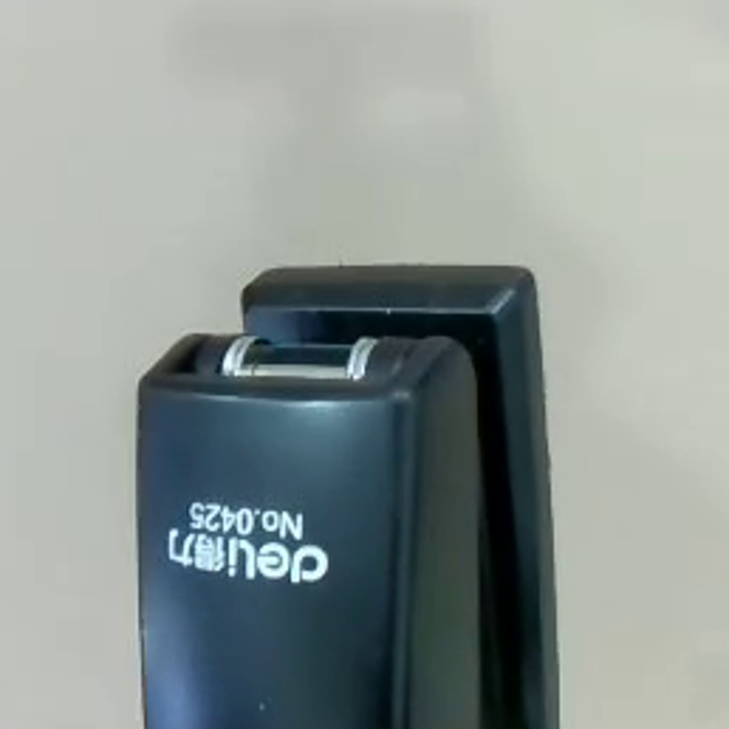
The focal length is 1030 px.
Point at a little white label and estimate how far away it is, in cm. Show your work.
Location: (241, 543)
Opposite edges: (167, 535), (322, 550)
Span in pixels = √((322 - 167)² + (550 - 535)²) = 156 px
Real span ≈ 1.4 cm
Distance = focal length × real span / span in pixels = 1030 × 1.4 / 156 = 9.2 cm
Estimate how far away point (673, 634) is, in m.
0.319
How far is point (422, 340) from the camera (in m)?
0.095
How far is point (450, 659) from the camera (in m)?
0.096
